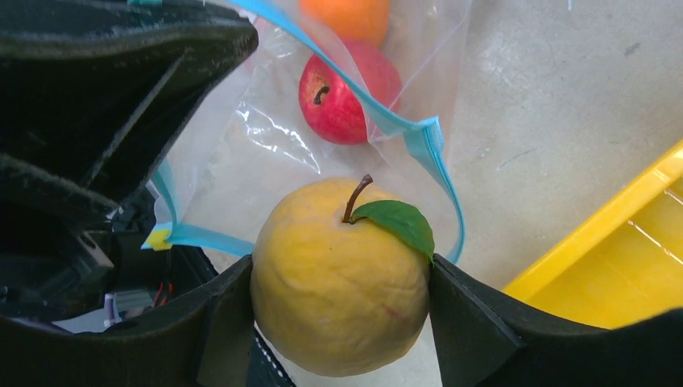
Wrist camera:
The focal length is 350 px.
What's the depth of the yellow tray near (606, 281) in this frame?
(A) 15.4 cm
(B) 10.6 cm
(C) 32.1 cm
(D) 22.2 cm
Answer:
D
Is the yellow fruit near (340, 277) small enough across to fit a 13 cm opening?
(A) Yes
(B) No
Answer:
A
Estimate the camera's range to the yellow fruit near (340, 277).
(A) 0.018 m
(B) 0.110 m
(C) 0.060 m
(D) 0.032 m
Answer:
B
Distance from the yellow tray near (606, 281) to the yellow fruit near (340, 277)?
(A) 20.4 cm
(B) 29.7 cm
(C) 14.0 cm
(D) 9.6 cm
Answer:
A
